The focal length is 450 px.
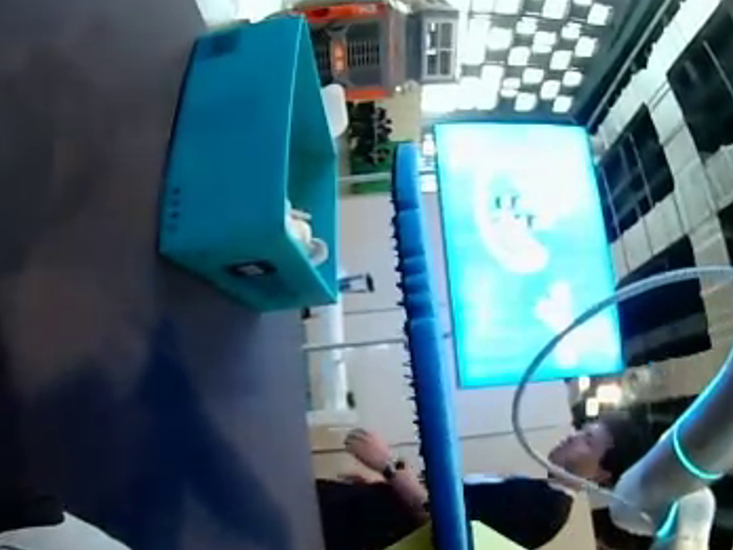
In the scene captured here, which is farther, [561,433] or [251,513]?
[561,433]

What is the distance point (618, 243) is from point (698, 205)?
207.0 centimetres

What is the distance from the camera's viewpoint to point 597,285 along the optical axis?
150.7cm

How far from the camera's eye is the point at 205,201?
429 millimetres

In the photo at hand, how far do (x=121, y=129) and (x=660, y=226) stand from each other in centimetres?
684.9

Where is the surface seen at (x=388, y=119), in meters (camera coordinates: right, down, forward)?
(0.298, -2.836, 7.770)

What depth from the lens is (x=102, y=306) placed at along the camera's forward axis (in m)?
0.320

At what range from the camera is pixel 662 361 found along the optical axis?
532.4 centimetres

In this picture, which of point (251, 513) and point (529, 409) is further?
point (529, 409)

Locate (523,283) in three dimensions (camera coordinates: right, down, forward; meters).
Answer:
(0.563, 0.022, 1.543)

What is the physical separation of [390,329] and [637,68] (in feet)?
21.500

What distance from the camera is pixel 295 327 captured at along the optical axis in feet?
3.317

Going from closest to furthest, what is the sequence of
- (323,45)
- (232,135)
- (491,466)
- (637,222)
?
(232,135) → (491,466) → (323,45) → (637,222)

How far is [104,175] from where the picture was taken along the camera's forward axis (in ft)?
1.081

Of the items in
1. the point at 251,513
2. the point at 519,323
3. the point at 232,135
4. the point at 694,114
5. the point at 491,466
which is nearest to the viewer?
the point at 232,135

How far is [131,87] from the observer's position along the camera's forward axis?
0.361 meters

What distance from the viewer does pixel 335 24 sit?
2751mm

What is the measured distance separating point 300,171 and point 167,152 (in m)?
0.366

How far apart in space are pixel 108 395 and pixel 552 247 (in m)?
1.545

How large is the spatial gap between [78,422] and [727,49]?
655.3 centimetres

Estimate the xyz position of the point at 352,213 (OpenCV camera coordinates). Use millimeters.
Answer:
(-92, -382, 2779)

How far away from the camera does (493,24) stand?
6.042 meters

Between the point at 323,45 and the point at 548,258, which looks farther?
the point at 323,45
